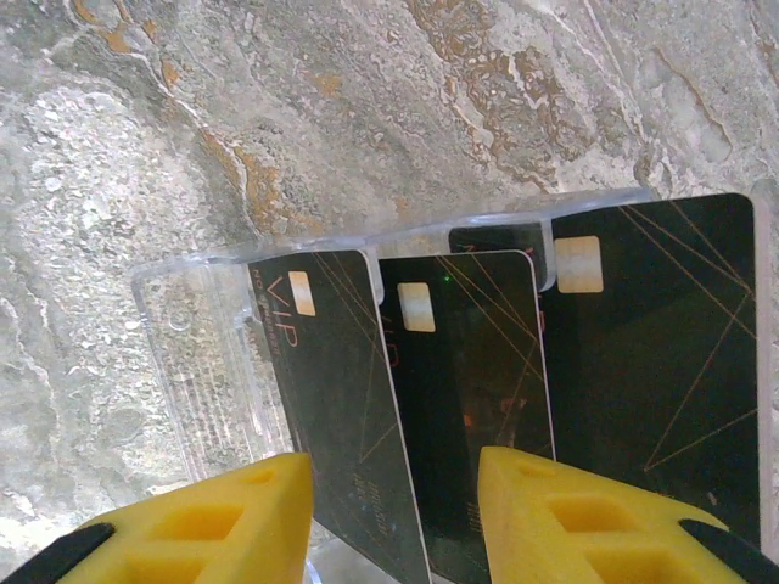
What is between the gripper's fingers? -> A dark card
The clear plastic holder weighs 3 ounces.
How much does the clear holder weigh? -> The clear holder weighs 3 ounces.
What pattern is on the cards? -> Thin, crossing gold lines
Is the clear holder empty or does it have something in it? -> The clear holder has dark cards in it.
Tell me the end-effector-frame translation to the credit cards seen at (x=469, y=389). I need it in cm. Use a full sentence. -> Relative to the jaws and in their own frame, the credit cards seen at (x=469, y=389) are 1.6 centimetres right, 1.0 centimetres up and 1.3 centimetres forward.
